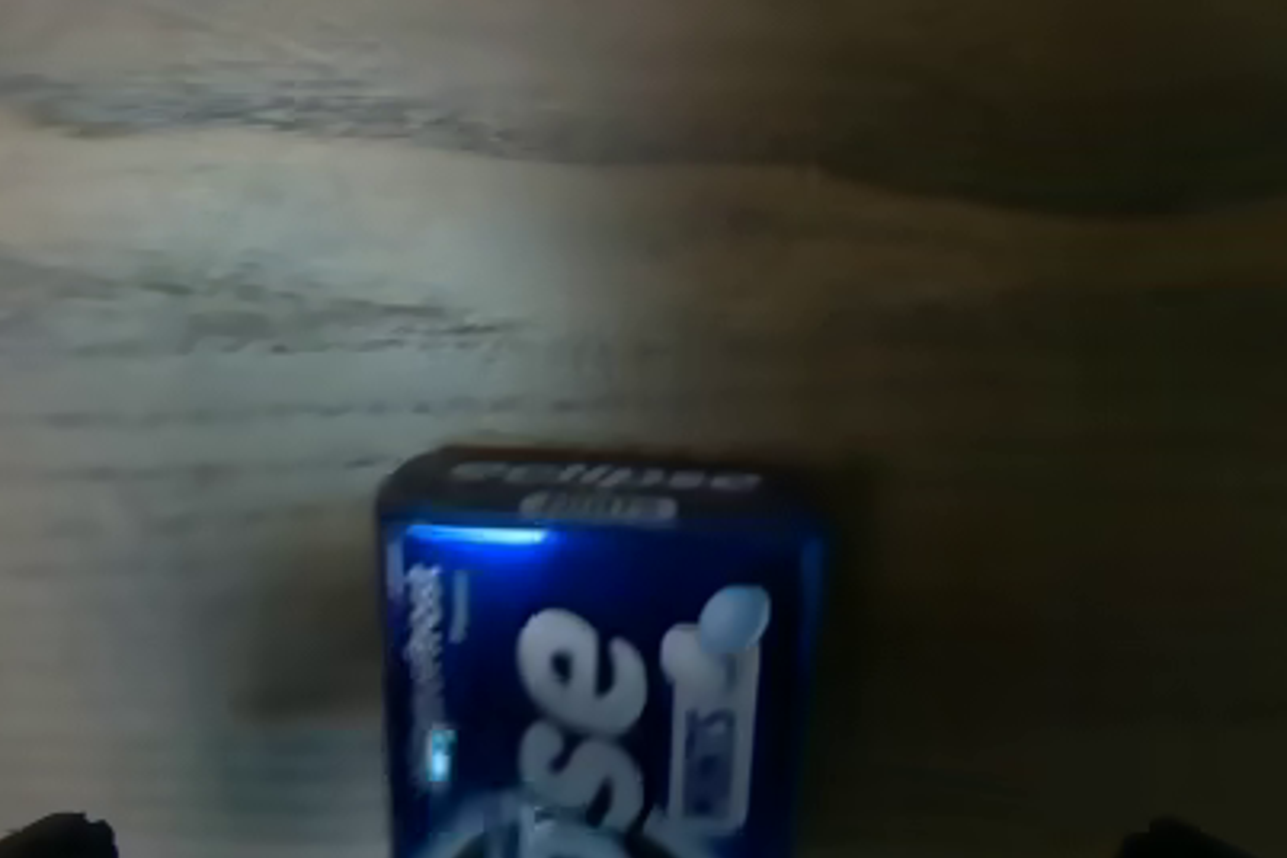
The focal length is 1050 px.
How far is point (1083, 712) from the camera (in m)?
0.12
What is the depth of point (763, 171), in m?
0.10
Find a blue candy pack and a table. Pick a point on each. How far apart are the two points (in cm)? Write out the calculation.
Blue candy pack: pixel (597, 725), depth ≈ 9.3 cm
Table: pixel (1278, 292), depth ≈ 10.4 cm
Offset in the image plane ≈ 7.9 cm
Depth offset = 10.4 − 9.3 = 1.1 cm
Distance = √(offset in the image plane² + depth offset²) = √(7.9² + 1.1²) = 8.0 cm
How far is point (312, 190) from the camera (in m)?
0.10
